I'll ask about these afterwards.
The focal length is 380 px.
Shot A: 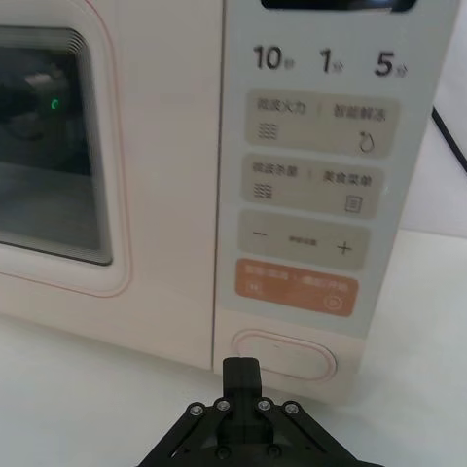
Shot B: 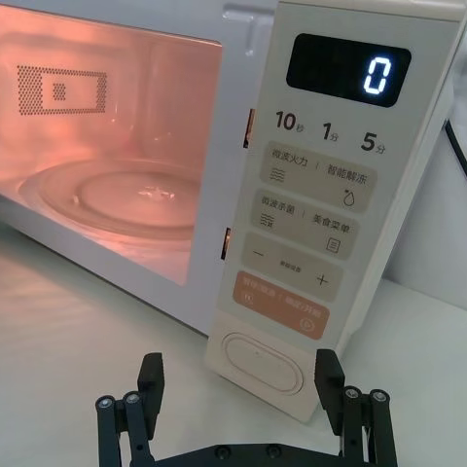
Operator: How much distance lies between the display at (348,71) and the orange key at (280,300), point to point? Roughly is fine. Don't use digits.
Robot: One hundred twenty-six millimetres.
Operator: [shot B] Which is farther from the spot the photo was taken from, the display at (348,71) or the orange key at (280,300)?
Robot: The orange key.
